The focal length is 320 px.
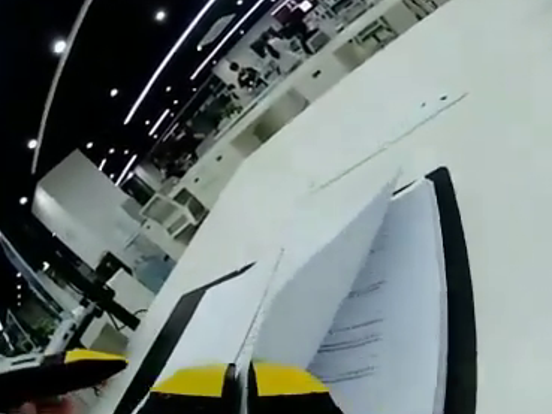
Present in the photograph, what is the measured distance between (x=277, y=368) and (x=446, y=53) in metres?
0.548

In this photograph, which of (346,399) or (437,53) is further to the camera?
(437,53)

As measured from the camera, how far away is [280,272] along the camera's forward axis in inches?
13.11

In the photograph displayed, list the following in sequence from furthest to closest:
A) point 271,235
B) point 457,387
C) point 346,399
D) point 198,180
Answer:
point 198,180 > point 271,235 > point 346,399 > point 457,387

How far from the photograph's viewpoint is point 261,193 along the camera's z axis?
26.02 inches

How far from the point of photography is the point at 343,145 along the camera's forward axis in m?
0.496

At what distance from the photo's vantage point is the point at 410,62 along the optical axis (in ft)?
1.788

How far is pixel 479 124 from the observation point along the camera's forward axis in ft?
0.828

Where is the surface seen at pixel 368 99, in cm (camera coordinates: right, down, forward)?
(18.5, -21.0, 57.6)

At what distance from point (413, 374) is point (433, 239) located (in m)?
0.096

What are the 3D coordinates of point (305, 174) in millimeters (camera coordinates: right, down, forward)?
(51, -56, 535)

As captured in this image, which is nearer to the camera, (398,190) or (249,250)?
(398,190)

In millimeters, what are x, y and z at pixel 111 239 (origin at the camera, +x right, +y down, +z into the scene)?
(-2258, 438, 3924)

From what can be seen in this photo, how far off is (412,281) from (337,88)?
0.788 m

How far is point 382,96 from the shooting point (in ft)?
1.719

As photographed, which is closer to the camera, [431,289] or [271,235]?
[431,289]

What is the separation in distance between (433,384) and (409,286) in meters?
0.073

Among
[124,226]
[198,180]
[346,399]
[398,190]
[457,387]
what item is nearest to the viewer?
[457,387]

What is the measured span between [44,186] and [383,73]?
4791mm

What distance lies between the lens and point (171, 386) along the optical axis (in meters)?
0.082

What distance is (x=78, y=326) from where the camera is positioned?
0.487 metres

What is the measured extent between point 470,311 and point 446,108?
263mm

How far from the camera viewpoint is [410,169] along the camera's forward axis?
0.298 meters
